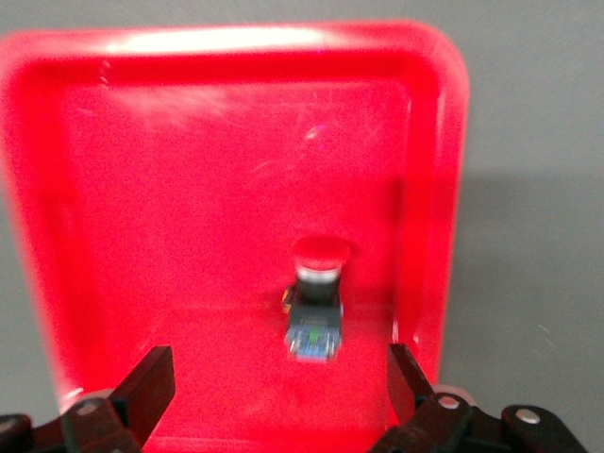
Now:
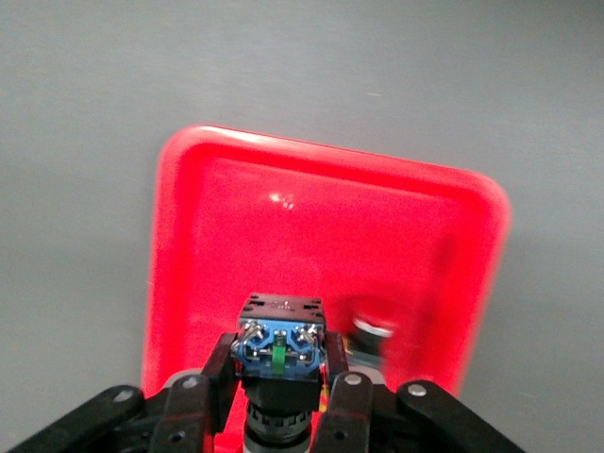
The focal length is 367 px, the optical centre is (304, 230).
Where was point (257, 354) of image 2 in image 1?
moved
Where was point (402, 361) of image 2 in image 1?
[377, 311]
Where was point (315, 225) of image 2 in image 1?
[225, 153]
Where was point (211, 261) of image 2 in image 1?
[113, 225]
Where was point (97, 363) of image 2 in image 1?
[22, 369]
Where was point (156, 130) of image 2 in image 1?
out of view
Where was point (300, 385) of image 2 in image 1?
moved
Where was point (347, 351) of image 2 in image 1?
[294, 308]
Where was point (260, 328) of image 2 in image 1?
moved
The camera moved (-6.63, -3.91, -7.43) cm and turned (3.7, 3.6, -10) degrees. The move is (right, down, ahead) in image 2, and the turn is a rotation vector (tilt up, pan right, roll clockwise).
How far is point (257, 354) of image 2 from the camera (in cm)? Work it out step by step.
Match in image 1: it moved, so can't triangulate
Depth ≈ 13.8 cm
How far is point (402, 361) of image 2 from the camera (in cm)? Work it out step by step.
Match in image 1: (377, 311)
Lens distortion: small
Corrected for the turn = (377, 311) rotated by (-3.7, -3.6, 10) degrees = (337, 345)
Disparity in x = 337 - 402 = -65 px
Pixels from centre = 337 - 304 = 33 px
Depth = (focal length * move right - pixels from centre * move ahead) / disparity = (367 * (-6.63) - 33 * (-7.43)) / (-65) = (-2433.21 - (-245.19)) / (-65) = -2188.02 / (-65) = 33.7 cm
